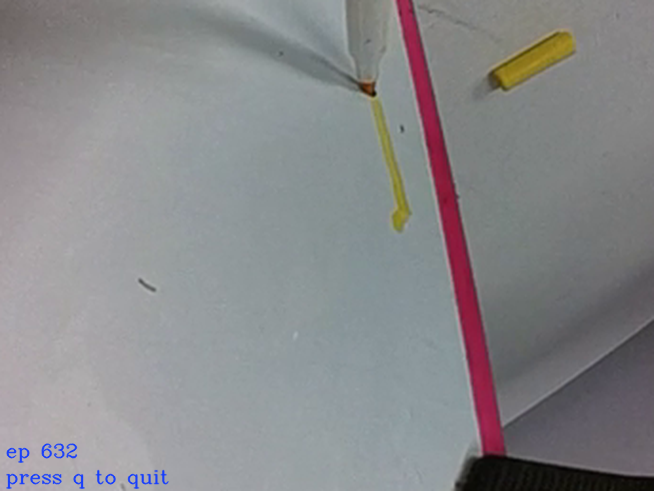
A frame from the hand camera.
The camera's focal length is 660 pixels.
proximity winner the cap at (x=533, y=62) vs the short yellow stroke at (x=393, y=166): The short yellow stroke
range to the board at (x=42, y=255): 9 cm
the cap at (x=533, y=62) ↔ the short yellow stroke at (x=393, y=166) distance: 19 cm
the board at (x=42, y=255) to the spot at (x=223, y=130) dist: 4 cm
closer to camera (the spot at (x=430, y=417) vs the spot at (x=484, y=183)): The spot at (x=430, y=417)
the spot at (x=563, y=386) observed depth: 54 cm
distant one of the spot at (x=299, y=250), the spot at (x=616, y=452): The spot at (x=616, y=452)
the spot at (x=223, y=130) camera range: 12 cm
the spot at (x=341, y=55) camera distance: 14 cm
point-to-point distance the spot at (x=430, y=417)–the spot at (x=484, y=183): 25 cm
